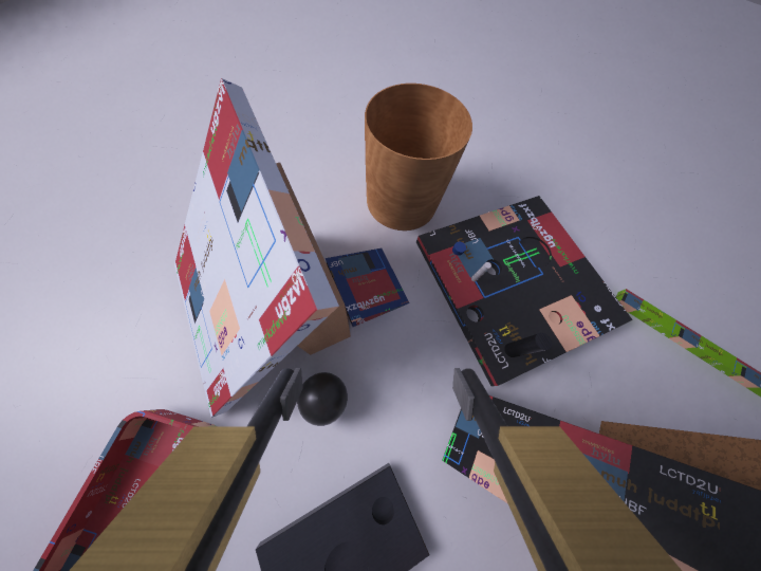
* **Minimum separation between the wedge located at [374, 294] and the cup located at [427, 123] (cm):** 2.7
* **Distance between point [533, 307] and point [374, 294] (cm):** 15.7
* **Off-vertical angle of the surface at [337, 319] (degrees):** 0
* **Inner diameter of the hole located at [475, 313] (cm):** 1.7
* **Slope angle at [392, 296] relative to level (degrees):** 19
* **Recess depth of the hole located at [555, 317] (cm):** 0.3
